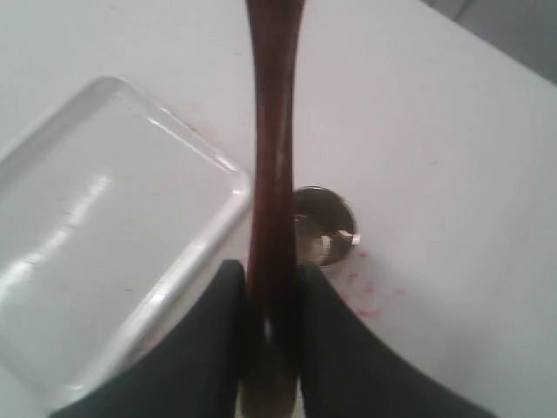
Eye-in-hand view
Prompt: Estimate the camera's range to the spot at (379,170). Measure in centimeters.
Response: That's 45.5 centimeters.

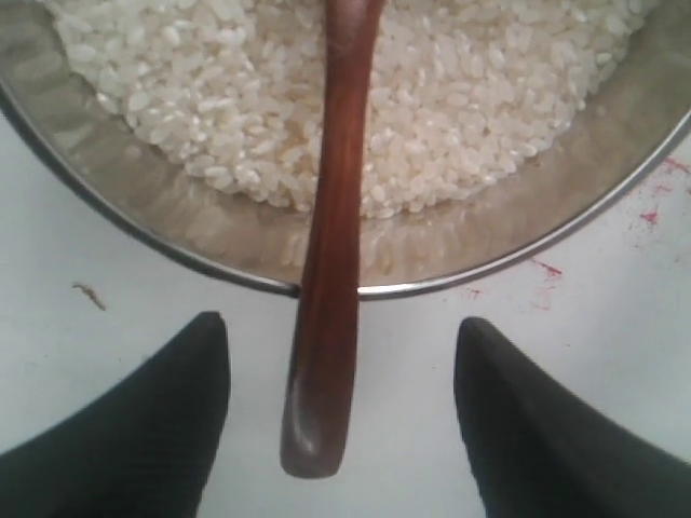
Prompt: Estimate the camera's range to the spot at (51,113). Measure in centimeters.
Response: That's 9.3 centimeters.

